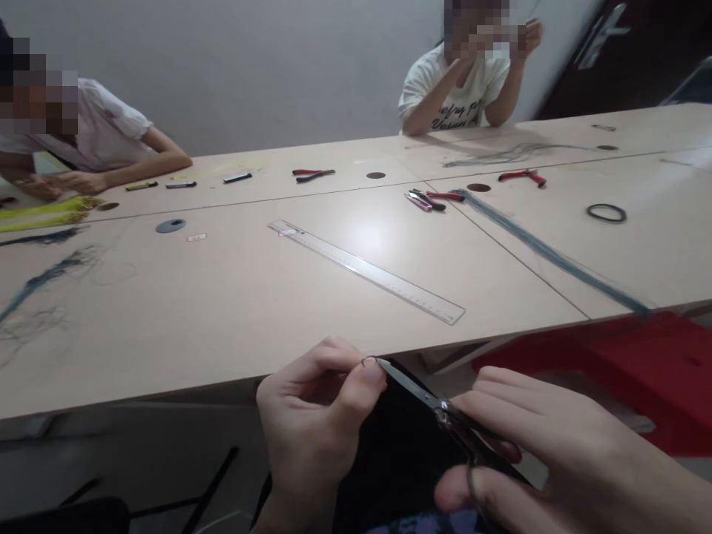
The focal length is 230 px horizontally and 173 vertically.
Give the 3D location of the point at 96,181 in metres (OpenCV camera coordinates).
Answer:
(-0.741, -0.324, 0.638)

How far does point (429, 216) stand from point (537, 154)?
1.748ft

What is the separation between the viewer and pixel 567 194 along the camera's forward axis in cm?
52.6

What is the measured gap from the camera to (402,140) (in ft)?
2.914

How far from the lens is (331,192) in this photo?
0.574 metres

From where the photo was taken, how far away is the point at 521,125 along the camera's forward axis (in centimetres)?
93.9

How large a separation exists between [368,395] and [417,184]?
621 mm

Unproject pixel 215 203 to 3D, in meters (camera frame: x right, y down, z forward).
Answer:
(-0.348, -0.209, 0.565)

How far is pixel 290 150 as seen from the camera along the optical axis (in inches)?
34.37

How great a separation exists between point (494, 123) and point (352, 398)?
51.11 inches

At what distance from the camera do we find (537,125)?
0.920 meters

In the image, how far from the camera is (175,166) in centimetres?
76.1

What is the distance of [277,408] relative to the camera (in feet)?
0.402

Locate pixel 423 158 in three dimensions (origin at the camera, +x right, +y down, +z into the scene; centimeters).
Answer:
(20.5, -44.4, 73.3)

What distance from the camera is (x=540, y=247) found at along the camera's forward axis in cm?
39.7
